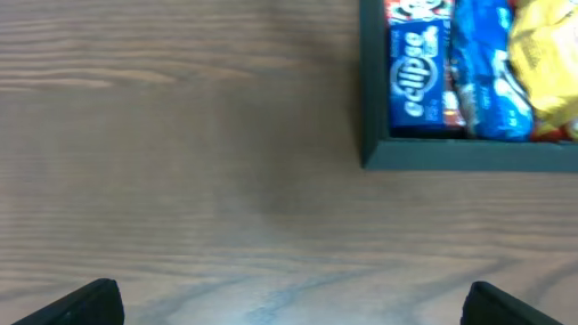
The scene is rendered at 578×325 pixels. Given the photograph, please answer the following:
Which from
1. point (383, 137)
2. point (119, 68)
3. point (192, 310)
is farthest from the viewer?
point (119, 68)

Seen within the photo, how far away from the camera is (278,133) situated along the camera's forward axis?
0.334m

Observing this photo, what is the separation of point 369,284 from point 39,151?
318 mm

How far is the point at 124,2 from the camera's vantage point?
37.7cm

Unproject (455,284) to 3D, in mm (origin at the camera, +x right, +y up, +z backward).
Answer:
(134, -98, -295)

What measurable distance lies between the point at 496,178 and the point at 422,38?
14.1cm

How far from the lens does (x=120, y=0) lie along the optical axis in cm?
37.8

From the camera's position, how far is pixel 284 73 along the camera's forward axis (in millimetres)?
349

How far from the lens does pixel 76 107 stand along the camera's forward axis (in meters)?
0.349

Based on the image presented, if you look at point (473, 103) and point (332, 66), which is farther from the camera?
point (332, 66)

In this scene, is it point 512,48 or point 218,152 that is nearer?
point 512,48

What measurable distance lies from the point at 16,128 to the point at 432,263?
394mm

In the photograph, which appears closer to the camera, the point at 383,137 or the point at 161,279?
the point at 383,137

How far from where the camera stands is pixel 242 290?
0.300 meters

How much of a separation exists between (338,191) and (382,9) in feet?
0.481

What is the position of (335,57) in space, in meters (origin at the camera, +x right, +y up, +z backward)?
(0.044, 0.099, -0.351)

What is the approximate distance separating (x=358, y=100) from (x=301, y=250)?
0.470ft

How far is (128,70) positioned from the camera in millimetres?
357

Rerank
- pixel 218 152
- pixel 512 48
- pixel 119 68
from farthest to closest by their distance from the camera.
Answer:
pixel 119 68, pixel 218 152, pixel 512 48

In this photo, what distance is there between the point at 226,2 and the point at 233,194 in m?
0.194

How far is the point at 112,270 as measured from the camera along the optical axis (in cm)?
30.9

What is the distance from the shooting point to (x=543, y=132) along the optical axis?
265 millimetres

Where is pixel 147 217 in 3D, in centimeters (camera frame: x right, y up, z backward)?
(-12.2, -4.7, -31.9)
